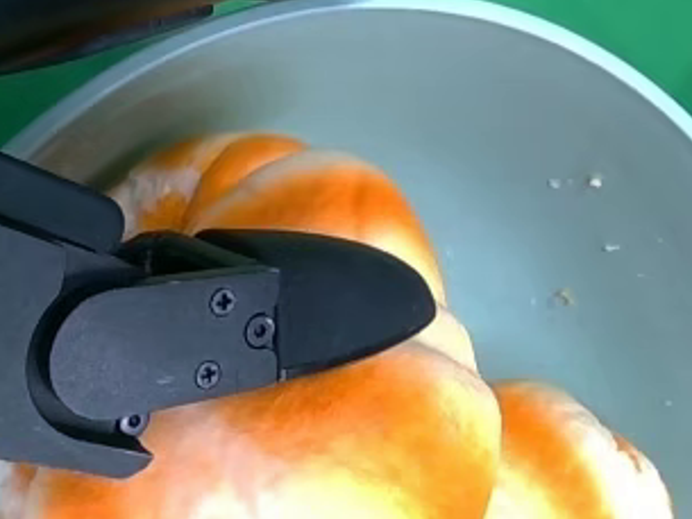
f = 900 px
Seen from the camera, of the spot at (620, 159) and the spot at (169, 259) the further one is the spot at (620, 159).
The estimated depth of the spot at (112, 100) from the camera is 15.4 cm.
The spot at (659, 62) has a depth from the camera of 30.2 cm.
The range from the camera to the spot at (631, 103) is 19.8 cm.
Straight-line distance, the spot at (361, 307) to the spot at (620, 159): 10.6 cm.
